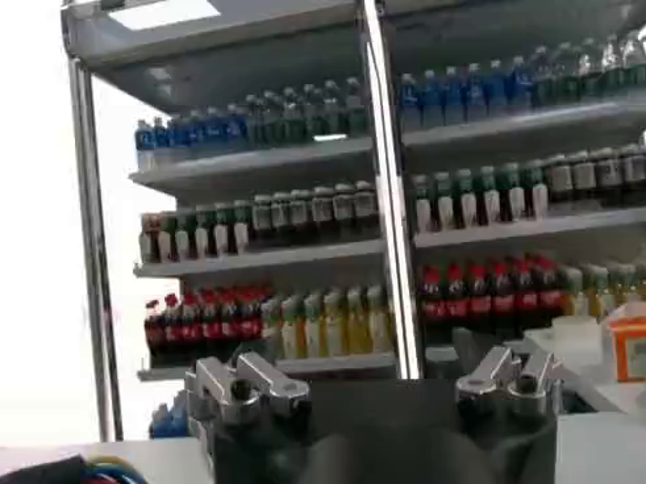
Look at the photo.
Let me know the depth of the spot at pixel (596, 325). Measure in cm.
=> 96.3 cm
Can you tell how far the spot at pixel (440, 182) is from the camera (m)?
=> 1.399 m
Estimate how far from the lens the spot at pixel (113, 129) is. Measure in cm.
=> 235.8 cm
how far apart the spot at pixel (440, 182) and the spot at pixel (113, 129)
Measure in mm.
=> 1792 mm
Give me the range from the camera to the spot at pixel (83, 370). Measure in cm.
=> 236.3 cm
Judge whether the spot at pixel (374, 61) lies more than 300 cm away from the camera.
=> no
